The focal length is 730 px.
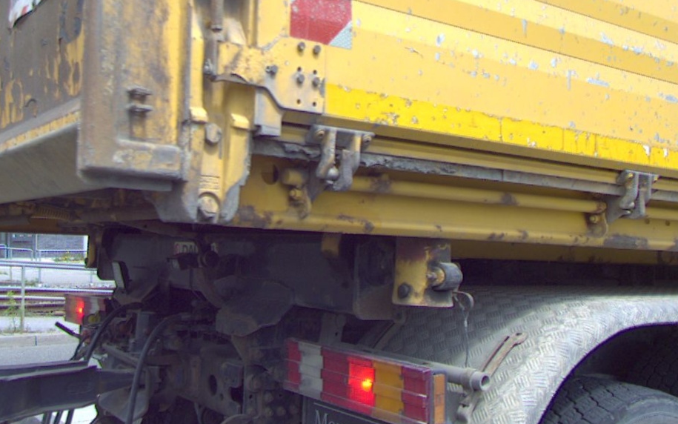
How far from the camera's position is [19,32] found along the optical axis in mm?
2195

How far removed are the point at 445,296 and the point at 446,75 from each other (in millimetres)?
1024

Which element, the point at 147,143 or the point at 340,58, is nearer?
the point at 147,143

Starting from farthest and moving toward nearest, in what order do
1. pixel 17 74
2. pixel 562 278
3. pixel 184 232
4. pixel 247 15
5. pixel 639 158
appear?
pixel 562 278 → pixel 17 74 → pixel 639 158 → pixel 247 15 → pixel 184 232

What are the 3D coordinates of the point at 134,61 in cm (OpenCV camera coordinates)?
(-41, -29, 142)

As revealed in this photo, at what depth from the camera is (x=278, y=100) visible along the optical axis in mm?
1522

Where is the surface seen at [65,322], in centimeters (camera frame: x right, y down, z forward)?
(-127, 49, 324)

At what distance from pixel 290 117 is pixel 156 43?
0.30 metres

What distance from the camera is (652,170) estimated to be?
2132 mm

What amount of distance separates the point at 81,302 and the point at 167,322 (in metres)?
0.71

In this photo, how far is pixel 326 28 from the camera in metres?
1.52

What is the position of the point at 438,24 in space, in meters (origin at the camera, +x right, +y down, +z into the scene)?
(0.17, -0.32, 1.37)

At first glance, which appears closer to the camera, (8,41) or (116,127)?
(116,127)

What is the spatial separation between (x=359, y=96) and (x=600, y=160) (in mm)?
765

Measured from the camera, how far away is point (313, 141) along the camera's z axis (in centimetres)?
148

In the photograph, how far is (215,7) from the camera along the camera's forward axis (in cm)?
119

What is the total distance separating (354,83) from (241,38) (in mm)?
251

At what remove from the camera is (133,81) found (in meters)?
1.43

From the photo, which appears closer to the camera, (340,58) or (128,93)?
(128,93)

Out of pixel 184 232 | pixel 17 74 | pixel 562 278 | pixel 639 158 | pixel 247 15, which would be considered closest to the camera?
pixel 184 232

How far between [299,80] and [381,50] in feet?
1.02

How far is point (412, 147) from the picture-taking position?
61.3 inches

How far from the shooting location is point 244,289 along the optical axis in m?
2.13
